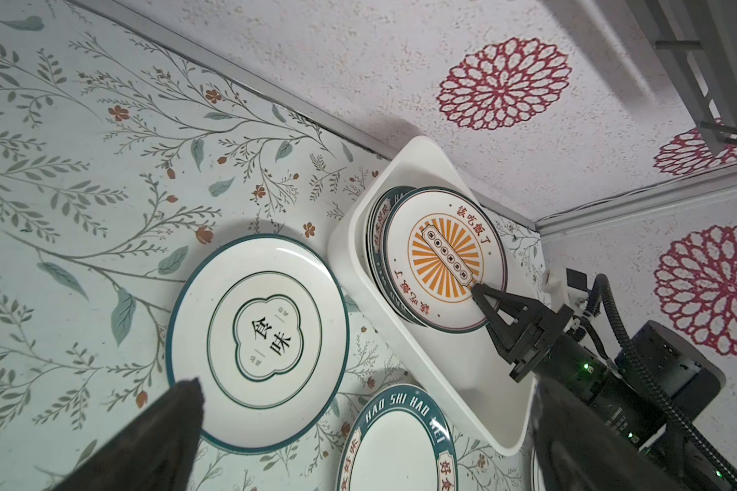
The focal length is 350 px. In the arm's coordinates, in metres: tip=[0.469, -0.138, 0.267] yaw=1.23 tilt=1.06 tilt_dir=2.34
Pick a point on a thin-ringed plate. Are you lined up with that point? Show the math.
Thin-ringed plate: pixel (258, 329)
Going straight down, the gripper lands at: (172, 380)
Offset right in the picture ≈ 0.069 m
Offset up in the picture ≈ 0.040 m
Picture right, in the arm's axes = (cos(yaw), sin(yaw)) = (cos(1.23), sin(1.23)) = (0.334, 0.942)
Picture up, in the arm's axes = (-sin(yaw), cos(yaw)) = (-0.942, 0.334)
Move = offset right × picture right + offset up × picture up = 0.069 × (0.334, 0.942) + 0.040 × (-0.942, 0.334) = (-0.015, 0.078) m
Goal = tip + move = (0.469, -0.138) + (-0.015, 0.078) = (0.454, -0.060) m
Distance to move = √((-0.015)² + 0.078²) = 0.079 m
Lined up (within 0.02 m)? 0.079 ≥ 0.02, so no
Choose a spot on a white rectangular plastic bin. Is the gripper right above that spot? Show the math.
White rectangular plastic bin: pixel (459, 368)
Going straight down, the gripper lands at: (172, 380)
Offset right in the picture ≈ 0.358 m
Offset up in the picture ≈ 0.008 m
Picture right, in the arm's axes = (cos(yaw), sin(yaw)) = (cos(1.23), sin(1.23)) = (0.334, 0.942)
Picture up, in the arm's axes = (-sin(yaw), cos(yaw)) = (-0.942, 0.334)
Move = offset right × picture right + offset up × picture up = 0.358 × (0.334, 0.942) + 0.008 × (-0.942, 0.334) = (0.112, 0.340) m
Goal = tip + move = (0.469, -0.138) + (0.112, 0.340) = (0.581, 0.202) m
Distance to move = √(0.112² + 0.340²) = 0.358 m
Lined up (within 0.02 m)? 0.358 ≥ 0.02, so no
